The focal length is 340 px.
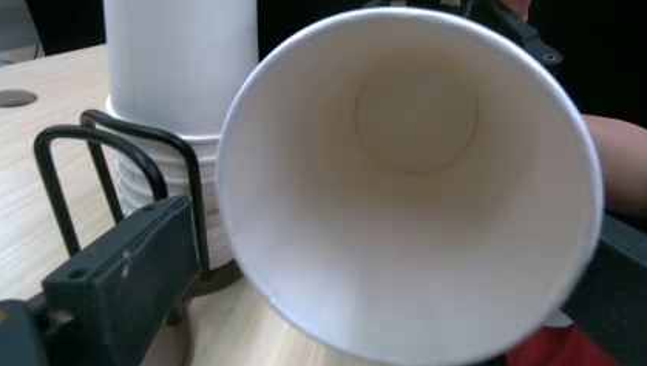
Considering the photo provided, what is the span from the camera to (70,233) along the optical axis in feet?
0.622

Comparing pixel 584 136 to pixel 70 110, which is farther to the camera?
pixel 70 110

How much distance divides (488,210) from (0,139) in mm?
442

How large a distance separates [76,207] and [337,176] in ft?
0.844

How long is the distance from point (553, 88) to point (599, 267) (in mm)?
36

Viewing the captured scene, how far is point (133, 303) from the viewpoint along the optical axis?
0.070m

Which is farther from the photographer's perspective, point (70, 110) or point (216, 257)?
point (70, 110)

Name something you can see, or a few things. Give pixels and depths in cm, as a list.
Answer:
- cup (414, 190): 15.6 cm

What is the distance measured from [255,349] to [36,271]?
0.162 metres

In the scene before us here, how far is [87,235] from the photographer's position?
0.261 metres

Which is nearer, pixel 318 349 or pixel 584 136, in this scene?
pixel 584 136

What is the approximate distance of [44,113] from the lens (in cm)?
38.5

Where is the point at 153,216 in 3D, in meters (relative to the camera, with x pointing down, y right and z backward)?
(0.008, -0.041, -0.082)

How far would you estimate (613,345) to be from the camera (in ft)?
0.211

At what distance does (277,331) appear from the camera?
0.759 feet

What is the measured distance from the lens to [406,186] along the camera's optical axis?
159mm

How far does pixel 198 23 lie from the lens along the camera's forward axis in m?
0.154

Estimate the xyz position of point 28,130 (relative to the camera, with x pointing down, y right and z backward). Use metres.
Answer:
(-0.056, -0.314, -0.355)
